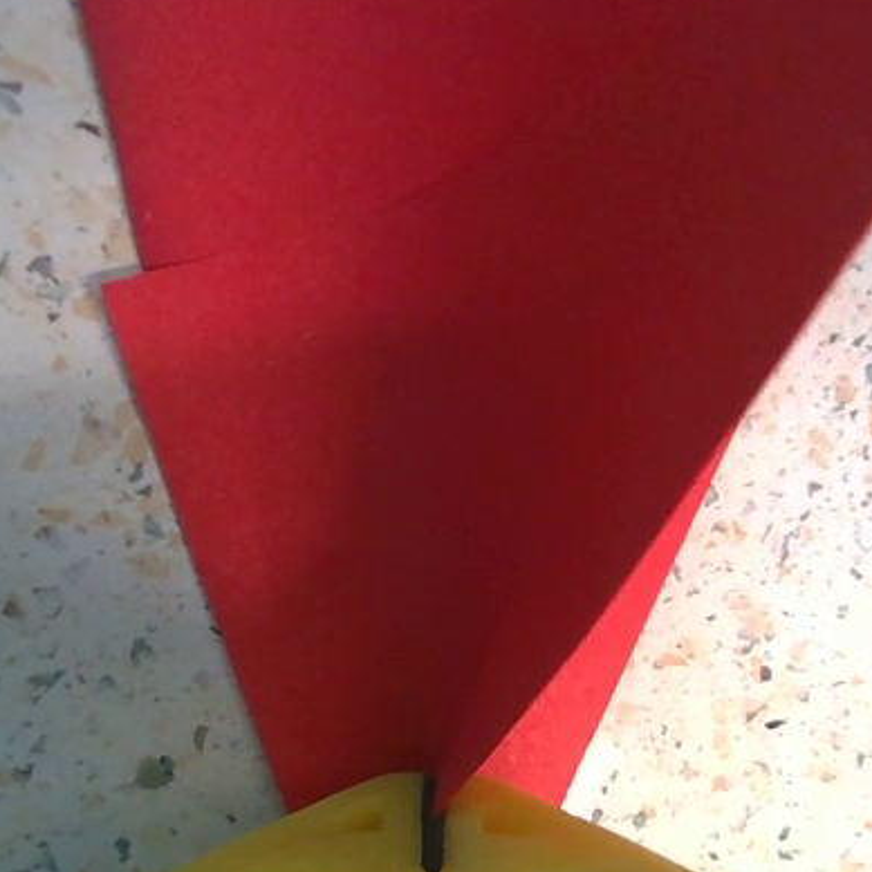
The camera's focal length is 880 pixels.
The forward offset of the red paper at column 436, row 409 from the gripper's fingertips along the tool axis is 2.3 cm.
